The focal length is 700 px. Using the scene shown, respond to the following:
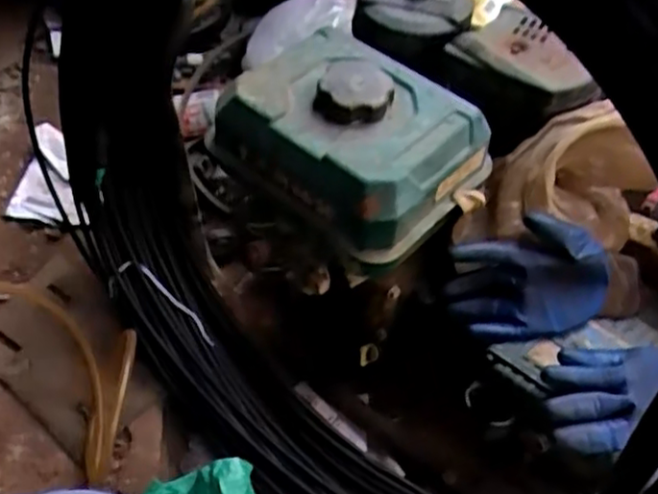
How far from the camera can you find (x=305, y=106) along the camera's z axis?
65.1cm

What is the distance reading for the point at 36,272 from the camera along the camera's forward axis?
0.934 metres

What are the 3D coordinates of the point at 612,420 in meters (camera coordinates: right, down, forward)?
(0.253, 0.155, 0.625)

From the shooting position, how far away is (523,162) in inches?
27.11

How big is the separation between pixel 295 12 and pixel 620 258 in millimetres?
498

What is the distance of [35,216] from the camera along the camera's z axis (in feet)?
3.171

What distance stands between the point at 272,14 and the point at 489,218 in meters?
0.424

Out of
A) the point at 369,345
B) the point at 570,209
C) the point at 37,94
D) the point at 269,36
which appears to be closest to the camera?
the point at 570,209

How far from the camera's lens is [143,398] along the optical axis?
0.771 metres

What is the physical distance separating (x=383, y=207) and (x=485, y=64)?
20.0cm

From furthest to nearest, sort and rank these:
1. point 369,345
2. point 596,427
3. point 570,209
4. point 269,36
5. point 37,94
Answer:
point 37,94
point 269,36
point 369,345
point 570,209
point 596,427

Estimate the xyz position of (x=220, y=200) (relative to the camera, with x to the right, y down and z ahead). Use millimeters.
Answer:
(-155, -67, 1001)

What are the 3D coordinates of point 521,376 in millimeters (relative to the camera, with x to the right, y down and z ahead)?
(182, 123, 663)

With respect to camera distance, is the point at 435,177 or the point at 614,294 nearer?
the point at 435,177

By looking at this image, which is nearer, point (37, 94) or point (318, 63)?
point (318, 63)

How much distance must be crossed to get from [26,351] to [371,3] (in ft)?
1.862

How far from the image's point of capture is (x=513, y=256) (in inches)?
26.44

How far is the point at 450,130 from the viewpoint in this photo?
25.14 inches

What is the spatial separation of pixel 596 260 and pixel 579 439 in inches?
6.65

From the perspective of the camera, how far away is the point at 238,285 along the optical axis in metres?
0.931

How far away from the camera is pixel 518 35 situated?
714mm

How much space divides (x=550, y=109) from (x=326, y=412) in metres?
0.429

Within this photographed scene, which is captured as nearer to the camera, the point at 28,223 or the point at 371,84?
the point at 371,84
